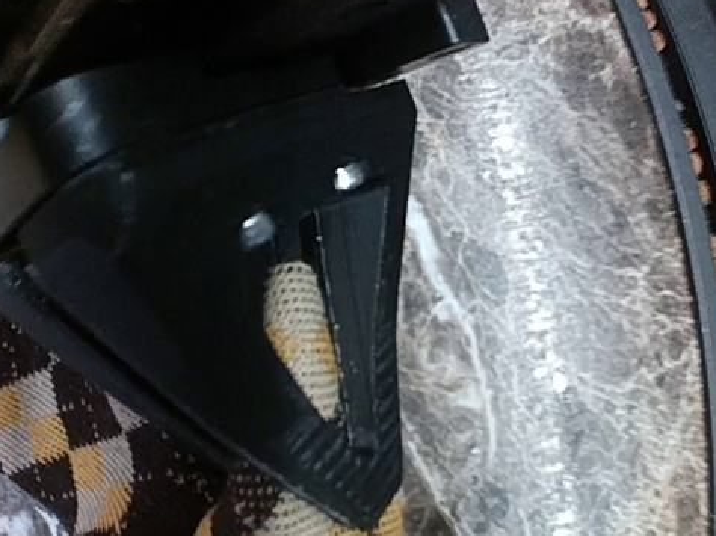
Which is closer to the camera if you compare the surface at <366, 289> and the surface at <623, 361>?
surface at <366, 289>

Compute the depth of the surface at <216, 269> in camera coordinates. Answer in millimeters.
58

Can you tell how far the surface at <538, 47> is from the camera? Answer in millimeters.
130

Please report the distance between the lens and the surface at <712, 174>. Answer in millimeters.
125

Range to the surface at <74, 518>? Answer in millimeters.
110

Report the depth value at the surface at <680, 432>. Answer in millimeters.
111

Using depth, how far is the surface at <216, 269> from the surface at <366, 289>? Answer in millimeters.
35

